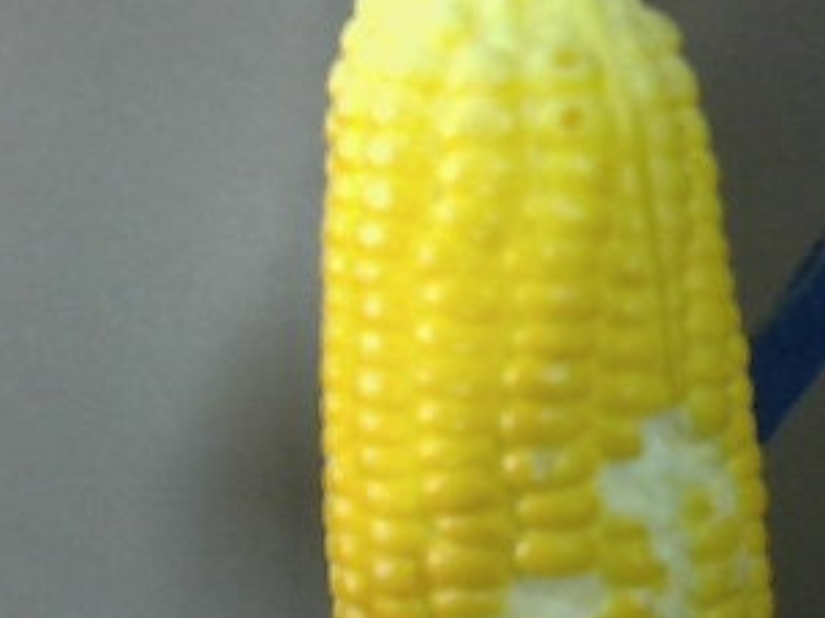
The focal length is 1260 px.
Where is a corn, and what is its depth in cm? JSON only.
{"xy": [548, 562], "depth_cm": 11.2}
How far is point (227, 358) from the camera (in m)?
0.162
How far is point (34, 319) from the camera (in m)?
0.162
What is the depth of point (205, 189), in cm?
15.7
